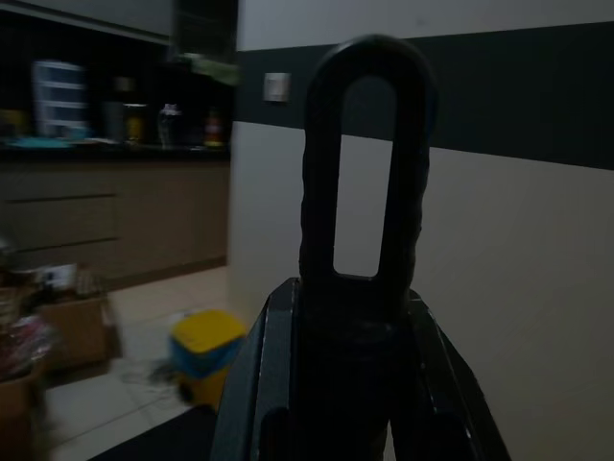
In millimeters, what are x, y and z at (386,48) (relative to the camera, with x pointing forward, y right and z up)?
(67, 13, 31)

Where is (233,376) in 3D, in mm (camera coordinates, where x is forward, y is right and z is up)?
(70, -14, -26)

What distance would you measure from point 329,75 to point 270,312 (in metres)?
0.048

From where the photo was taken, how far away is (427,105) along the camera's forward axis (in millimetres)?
69

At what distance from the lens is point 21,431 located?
3.054ft

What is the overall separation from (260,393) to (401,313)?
0.102 feet

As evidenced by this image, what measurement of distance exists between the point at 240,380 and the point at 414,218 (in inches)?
1.69

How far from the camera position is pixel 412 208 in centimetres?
7.2

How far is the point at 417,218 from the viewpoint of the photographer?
0.074 meters

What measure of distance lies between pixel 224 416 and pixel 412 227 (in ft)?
0.152

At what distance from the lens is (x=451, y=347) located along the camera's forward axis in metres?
0.078

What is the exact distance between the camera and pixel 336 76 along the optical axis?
0.069 metres

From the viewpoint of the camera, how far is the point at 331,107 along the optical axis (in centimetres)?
6.9

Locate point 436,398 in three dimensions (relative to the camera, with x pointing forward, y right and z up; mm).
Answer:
(67, 21, -29)

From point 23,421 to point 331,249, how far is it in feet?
3.859

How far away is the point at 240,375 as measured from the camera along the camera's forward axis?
2.75 inches

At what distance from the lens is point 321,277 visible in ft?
0.255
